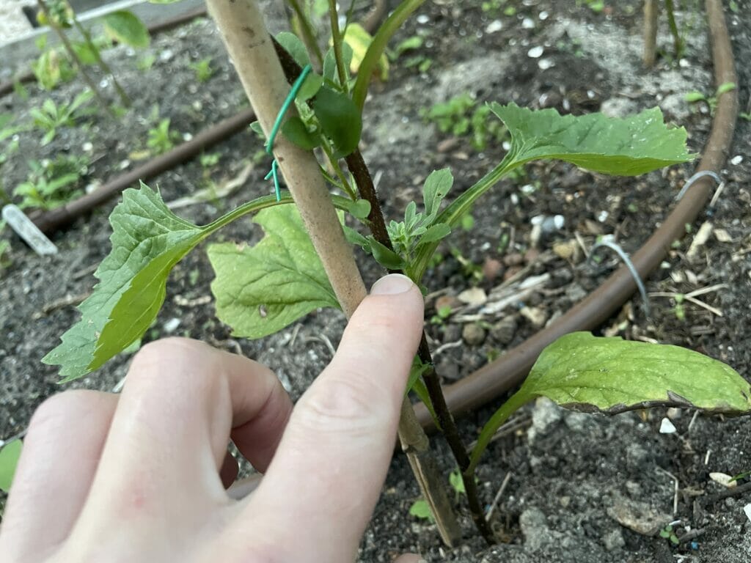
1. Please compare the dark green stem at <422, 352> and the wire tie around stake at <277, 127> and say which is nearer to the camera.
the wire tie around stake
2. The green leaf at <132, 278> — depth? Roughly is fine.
0.24 m
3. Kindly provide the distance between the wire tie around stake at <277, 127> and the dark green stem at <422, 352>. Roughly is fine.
0.09 m
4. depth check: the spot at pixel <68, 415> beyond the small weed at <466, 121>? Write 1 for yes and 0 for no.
0
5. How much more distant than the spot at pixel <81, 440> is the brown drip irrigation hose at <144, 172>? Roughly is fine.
0.36 m
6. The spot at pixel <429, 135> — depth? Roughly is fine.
0.54 m
